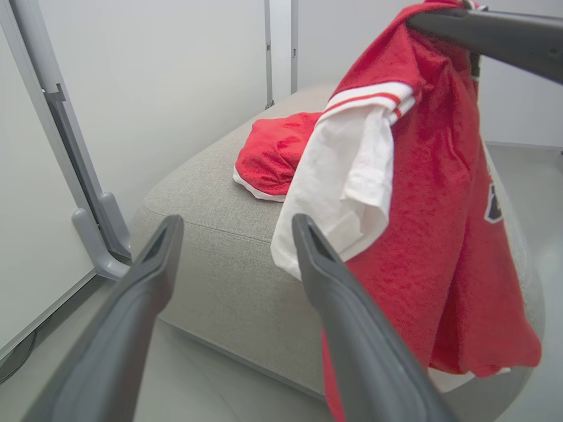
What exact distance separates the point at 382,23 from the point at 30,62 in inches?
44.03

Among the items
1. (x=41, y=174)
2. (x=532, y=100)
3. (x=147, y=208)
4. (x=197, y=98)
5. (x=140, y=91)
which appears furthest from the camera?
(x=532, y=100)

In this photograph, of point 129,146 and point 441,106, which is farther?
point 129,146

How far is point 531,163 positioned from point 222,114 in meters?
1.261

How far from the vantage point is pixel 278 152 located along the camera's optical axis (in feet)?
1.206

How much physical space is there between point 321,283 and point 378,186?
0.074 m

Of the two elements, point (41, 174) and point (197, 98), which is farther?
point (197, 98)

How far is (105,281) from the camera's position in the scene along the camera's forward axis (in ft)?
2.398

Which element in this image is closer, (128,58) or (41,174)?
(41,174)

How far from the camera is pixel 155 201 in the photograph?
43.8cm

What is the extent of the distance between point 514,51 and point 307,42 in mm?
1286

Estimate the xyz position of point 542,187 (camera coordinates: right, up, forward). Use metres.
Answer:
(0.922, 0.085, 1.091)

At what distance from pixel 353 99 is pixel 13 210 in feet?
2.034

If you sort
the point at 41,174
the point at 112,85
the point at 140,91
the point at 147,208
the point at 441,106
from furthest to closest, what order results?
the point at 140,91 → the point at 112,85 → the point at 41,174 → the point at 147,208 → the point at 441,106

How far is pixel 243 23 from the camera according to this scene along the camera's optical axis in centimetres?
108.2

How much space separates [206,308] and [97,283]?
497 mm

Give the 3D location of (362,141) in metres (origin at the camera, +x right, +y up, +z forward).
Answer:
(0.040, 0.035, 0.148)

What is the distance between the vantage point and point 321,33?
119.1cm

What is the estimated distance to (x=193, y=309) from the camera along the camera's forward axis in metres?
0.434

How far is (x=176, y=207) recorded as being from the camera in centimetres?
41.3

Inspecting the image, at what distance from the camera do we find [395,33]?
0.160m

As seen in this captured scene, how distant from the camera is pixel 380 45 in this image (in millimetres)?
163

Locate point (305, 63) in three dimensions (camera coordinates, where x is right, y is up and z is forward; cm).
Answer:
(10.8, 66.7, 129.3)
